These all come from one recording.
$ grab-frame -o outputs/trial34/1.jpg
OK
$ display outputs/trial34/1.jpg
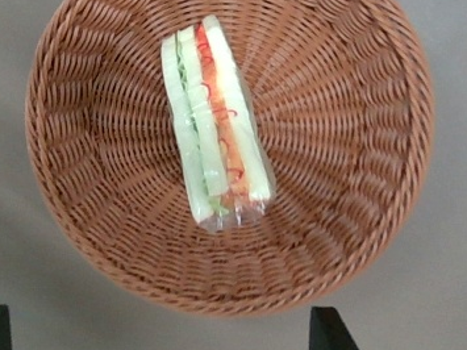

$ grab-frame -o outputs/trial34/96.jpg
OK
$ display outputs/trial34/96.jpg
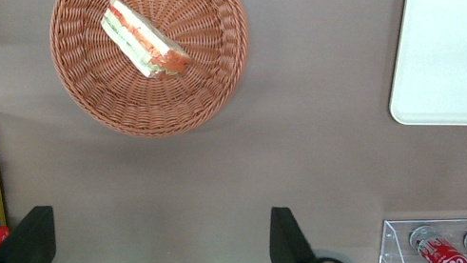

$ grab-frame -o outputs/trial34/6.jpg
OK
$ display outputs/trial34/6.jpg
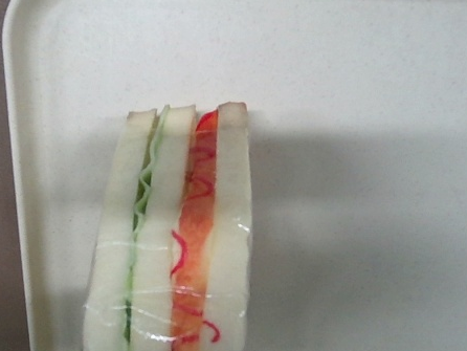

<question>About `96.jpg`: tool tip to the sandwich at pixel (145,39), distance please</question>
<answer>About 0.355 meters.</answer>
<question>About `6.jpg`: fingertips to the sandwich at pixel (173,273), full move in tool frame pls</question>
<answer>The fingertips need to go 0.005 meters right, 0.042 meters up and 0.045 meters back.</answer>
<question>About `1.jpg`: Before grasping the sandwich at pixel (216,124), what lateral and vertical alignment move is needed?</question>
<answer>Translate 0.022 meters right and 0.041 meters up.</answer>
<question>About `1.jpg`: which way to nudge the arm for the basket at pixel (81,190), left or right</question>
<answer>The basket at pixel (81,190)? left.</answer>
